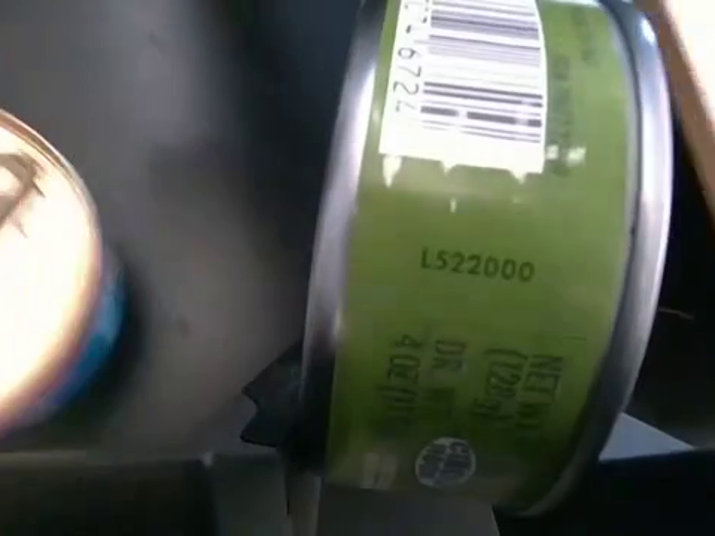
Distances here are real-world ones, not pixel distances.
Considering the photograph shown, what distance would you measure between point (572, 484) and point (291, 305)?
118mm

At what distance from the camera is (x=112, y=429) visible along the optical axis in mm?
144

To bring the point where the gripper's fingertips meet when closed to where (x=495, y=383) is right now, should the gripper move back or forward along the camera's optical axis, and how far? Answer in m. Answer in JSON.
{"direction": "back", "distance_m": 0.053}

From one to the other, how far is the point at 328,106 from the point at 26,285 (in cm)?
12.5

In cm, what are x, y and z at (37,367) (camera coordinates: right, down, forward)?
(-7.0, 2.2, 10.5)

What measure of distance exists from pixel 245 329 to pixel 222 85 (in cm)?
9.5

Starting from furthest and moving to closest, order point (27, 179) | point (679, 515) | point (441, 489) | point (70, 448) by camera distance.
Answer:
point (70, 448)
point (27, 179)
point (441, 489)
point (679, 515)

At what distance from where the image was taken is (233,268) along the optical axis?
0.545 feet

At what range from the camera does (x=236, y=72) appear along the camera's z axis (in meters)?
0.19

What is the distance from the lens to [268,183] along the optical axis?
0.18 meters

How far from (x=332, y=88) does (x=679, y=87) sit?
137 mm

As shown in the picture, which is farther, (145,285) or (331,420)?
(145,285)

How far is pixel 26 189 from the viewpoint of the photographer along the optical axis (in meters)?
0.12

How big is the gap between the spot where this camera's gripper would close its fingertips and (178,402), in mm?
82

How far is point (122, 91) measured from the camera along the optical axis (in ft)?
0.57

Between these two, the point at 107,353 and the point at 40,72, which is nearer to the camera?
the point at 107,353

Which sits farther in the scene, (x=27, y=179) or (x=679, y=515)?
(x=27, y=179)

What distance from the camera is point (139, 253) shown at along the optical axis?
16.0 centimetres

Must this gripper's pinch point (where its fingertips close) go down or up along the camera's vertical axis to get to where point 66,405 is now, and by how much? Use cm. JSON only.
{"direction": "down", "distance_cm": 2.2}

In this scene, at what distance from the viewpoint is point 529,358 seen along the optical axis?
5.4 cm

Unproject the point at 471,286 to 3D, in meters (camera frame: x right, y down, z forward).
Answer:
(0.012, 0.002, 0.052)

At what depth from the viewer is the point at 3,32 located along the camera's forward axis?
172mm

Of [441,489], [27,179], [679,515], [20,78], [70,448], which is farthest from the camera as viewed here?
[20,78]

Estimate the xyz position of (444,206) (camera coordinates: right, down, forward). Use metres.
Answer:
(0.009, -0.006, 0.050)

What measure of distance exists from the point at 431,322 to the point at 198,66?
0.17m

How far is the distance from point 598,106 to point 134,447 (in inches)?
5.87

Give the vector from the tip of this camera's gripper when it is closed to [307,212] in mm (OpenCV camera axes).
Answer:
(-29, -40, 68)
